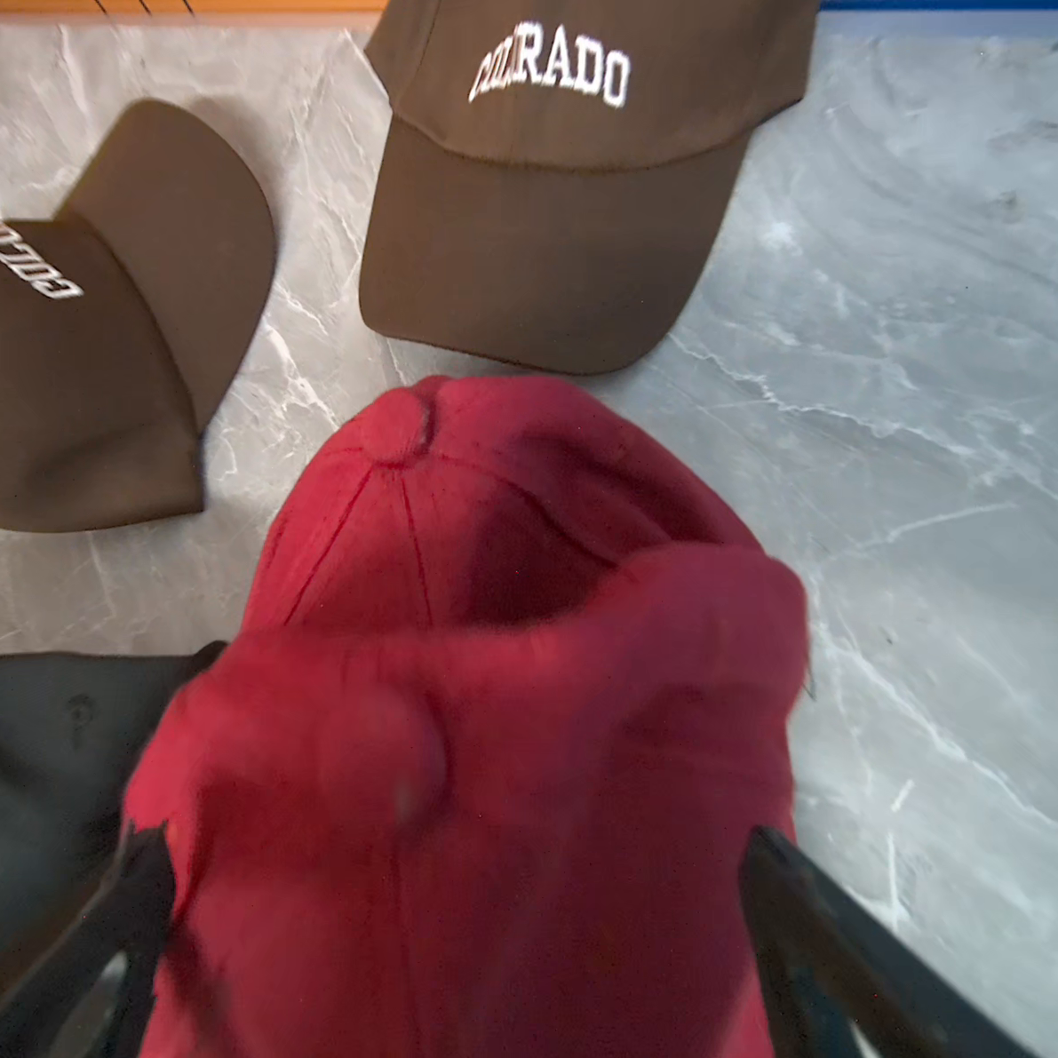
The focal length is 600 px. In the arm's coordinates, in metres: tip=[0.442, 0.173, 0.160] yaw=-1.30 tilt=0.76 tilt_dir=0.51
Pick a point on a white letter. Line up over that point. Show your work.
White letter: pixel (617, 57)
Where the gripper would land: (540, 767)
Error right in the image ≈ 0.042 m
Error up in the image ≈ 0.235 m
Image right, in the arm's axes = (cos(yaw), sin(yaw)) = (cos(-1.30), sin(-1.30)) = (0.267, -0.964)
Image up, in the arm's axes = (-sin(yaw), cos(yaw)) = (0.964, 0.267)
Move = error right × image right + error up × image up = 0.042 × (0.267, -0.964) + 0.235 × (0.964, 0.267) = (0.238, 0.022) m
Target = tip + move = (0.442, 0.173) + (0.238, 0.022) = (0.680, 0.195) m
Length of the move = √(0.238² + 0.022²) = 0.239 m
Lined up before the move (within 0.02 m)? 0.239 ≥ 0.02, so no
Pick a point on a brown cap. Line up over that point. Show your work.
Brown cap: pixel (570, 127)
Where the gripper would land: (540, 767)
Error right in the image ≈ 0.024 m
Error up in the image ≈ 0.223 m
Image right, in the arm's axes = (cos(yaw), sin(yaw)) = (cos(-1.30), sin(-1.30)) = (0.267, -0.964)
Image up, in the arm's axes = (-sin(yaw), cos(yaw)) = (0.964, 0.267)
Move = error right × image right + error up × image up = 0.024 × (0.267, -0.964) + 0.223 × (0.964, 0.267) = (0.221, 0.036) m
Target = tip + move = (0.442, 0.173) + (0.221, 0.036) = (0.663, 0.209) m
Length of the move = √(0.221² + 0.036²) = 0.224 m
Lined up before the move (within 0.02 m)? 0.224 ≥ 0.02, so no
